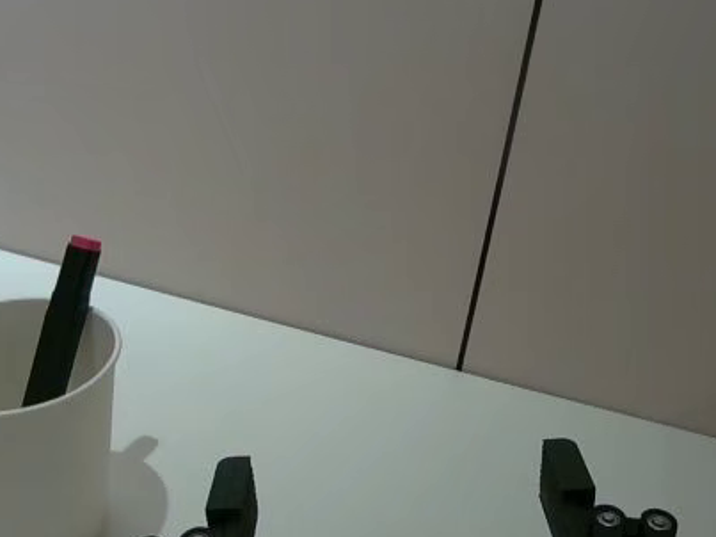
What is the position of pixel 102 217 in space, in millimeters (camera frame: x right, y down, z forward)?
(-203, -40, 561)

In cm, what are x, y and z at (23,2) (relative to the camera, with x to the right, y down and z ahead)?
(-23.4, -18.7, 49.4)

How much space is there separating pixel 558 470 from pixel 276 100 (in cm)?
36.4

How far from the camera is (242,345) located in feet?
1.73

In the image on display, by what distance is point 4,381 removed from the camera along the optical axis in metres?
0.35

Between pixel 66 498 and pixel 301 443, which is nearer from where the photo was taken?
pixel 66 498

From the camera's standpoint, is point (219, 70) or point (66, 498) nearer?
point (66, 498)

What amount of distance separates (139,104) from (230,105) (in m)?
0.07

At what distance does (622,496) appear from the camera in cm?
43.4

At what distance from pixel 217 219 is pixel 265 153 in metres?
0.07

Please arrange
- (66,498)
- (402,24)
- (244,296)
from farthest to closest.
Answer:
(244,296), (402,24), (66,498)

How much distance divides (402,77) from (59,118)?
0.878 feet

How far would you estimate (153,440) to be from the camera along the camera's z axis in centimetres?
43.5

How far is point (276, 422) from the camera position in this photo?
46.1cm

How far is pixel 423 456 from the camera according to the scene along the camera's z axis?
1.469ft

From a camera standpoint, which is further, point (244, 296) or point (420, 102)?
point (244, 296)

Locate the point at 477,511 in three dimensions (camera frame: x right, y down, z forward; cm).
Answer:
(7.1, 14.4, 41.3)

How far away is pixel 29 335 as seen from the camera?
0.35 metres

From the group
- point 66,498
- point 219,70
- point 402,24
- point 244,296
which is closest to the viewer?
point 66,498

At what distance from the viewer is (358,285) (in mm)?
520

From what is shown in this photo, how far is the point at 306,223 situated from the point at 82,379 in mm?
207

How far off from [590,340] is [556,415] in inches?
2.34

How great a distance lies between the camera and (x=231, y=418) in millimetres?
458
